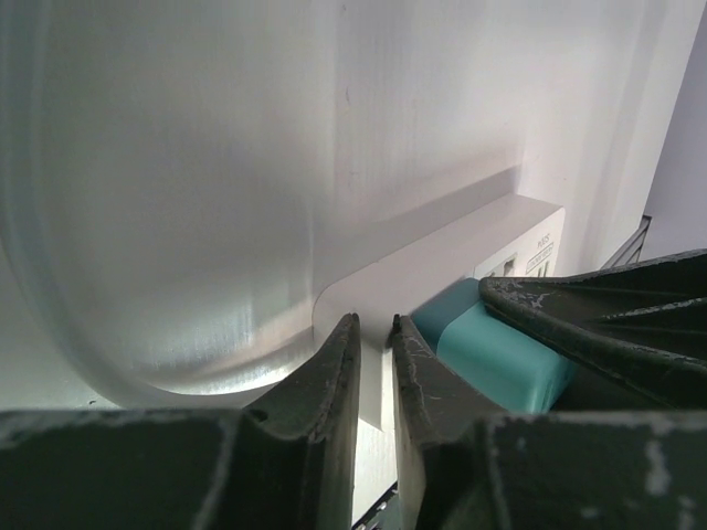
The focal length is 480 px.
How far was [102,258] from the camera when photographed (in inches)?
4.09

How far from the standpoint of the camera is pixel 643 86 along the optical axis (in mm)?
419

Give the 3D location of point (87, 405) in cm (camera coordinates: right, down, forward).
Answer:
(-6.1, 3.2, 11.1)

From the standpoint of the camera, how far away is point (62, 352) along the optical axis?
4.06 inches

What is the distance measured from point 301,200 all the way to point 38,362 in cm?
7.6

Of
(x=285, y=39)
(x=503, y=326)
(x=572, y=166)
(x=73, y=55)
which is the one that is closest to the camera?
(x=73, y=55)

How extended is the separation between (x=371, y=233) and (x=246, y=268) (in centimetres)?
5.5

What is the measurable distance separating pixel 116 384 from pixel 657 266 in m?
0.160

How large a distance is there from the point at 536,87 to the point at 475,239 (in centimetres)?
10.4

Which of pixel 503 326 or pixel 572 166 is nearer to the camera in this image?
pixel 503 326

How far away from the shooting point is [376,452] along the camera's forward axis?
23.2 centimetres

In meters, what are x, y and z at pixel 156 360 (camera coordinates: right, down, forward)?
(-0.049, 0.024, 0.122)

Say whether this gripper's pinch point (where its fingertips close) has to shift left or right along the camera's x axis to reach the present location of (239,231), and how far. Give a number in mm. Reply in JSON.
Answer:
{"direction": "left", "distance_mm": 37}

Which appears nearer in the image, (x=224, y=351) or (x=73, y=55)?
(x=73, y=55)

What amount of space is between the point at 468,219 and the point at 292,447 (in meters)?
0.191

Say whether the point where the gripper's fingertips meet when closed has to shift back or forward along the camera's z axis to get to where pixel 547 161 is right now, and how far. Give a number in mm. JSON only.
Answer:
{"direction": "forward", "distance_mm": 143}

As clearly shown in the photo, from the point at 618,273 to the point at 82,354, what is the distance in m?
0.154

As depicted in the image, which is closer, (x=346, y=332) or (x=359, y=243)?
(x=346, y=332)

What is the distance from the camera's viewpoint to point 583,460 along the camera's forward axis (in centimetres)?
3.1

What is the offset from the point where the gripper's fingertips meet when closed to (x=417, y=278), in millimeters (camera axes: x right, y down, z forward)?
(15, -13, 17)

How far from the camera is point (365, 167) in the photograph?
0.161 metres

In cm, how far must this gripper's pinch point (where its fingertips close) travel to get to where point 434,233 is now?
6.9

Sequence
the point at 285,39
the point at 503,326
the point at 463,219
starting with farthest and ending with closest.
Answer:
the point at 463,219, the point at 503,326, the point at 285,39

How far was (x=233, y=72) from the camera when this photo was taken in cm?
11.3

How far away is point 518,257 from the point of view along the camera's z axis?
209 millimetres

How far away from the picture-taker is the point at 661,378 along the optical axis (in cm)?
11.2

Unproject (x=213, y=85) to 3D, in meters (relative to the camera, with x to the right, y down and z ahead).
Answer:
(-0.032, -0.041, 0.111)
